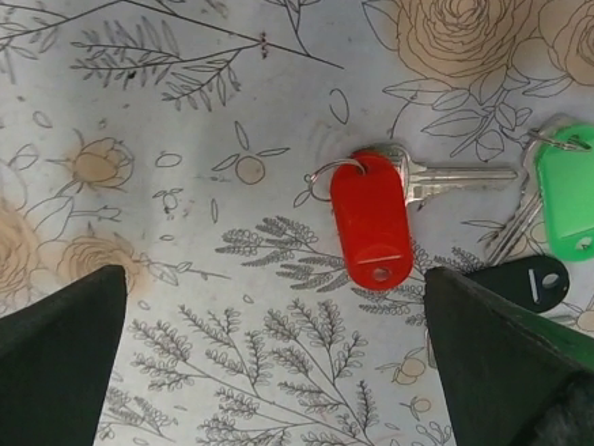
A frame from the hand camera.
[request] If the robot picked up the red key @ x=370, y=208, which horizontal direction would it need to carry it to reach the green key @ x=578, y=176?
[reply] Right
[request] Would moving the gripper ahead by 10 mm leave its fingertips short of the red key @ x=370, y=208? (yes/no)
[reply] Yes
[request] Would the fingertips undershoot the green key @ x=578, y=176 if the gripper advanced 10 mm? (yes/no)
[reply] Yes
